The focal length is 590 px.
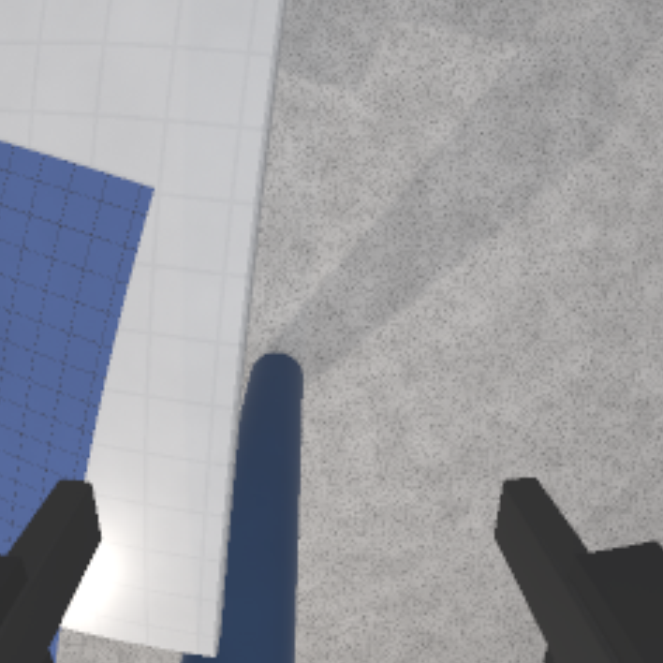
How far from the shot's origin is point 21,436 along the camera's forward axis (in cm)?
29.6

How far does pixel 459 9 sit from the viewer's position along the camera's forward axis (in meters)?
0.815

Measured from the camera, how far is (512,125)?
87.6 centimetres

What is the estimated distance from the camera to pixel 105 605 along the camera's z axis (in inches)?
13.30

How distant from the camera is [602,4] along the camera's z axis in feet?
2.665

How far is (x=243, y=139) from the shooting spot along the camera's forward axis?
252 millimetres

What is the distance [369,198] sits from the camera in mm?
907

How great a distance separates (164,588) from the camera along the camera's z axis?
1.091 ft
